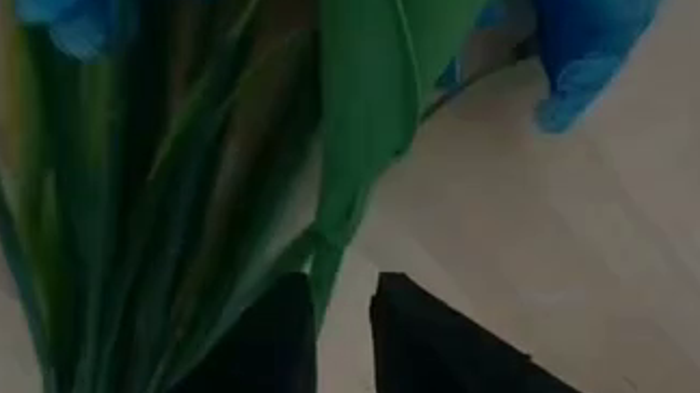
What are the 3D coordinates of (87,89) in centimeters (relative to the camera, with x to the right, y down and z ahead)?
(-4.3, -1.7, 11.0)

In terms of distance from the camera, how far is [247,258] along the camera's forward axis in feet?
0.41

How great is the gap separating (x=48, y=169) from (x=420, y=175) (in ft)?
0.22

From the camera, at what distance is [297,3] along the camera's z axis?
11.3 centimetres

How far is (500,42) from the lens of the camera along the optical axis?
0.12 metres

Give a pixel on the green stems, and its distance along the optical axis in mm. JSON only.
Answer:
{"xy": [150, 255], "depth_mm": 123}

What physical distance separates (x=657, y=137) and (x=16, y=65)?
116mm

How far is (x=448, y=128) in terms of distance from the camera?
13.0cm

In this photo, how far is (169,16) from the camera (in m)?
0.11

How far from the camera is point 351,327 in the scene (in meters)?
0.14

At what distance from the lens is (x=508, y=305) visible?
14.7 cm

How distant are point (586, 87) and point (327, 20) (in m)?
0.04

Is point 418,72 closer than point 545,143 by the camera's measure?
Yes

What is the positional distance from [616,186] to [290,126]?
2.55 inches

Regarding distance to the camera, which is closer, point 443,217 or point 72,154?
point 72,154

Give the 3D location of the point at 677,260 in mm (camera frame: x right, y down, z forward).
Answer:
(65, 13, 148)

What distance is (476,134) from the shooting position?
0.13 meters
